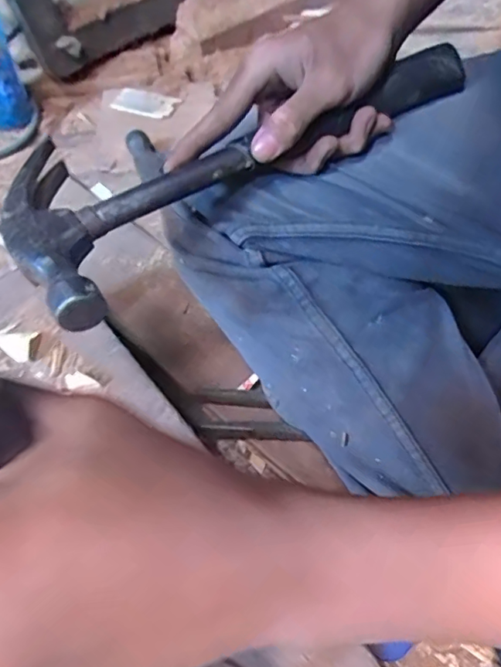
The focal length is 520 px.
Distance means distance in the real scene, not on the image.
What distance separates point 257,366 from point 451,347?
0.147m

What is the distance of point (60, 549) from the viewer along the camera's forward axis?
0.401ft

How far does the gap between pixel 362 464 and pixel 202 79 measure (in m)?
0.586

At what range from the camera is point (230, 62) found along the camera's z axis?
2.449 feet

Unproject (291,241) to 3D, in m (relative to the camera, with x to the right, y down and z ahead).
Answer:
(0.031, -0.060, 0.359)

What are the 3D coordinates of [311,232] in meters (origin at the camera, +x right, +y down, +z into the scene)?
(0.044, -0.066, 0.358)

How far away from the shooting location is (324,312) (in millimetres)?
343

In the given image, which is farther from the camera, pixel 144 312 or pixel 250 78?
pixel 144 312

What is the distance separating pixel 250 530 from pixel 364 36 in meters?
0.305

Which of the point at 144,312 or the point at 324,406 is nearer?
the point at 324,406

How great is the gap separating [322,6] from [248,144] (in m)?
0.579

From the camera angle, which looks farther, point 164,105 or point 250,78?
point 164,105

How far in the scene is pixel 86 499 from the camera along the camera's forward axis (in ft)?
0.425

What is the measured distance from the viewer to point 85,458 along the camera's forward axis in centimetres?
14.3

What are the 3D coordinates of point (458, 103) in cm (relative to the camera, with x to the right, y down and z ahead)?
(15.1, -16.1, 37.0)

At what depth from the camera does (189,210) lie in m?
0.379

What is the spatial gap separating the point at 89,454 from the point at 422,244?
274 mm

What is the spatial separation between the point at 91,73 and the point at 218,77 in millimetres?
158

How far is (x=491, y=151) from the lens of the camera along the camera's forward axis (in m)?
0.352

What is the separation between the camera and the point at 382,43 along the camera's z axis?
0.330 metres

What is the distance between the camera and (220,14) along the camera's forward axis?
2.442 ft

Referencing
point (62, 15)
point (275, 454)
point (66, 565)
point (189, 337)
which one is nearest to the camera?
point (66, 565)

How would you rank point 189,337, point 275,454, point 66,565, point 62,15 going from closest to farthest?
point 66,565, point 275,454, point 189,337, point 62,15
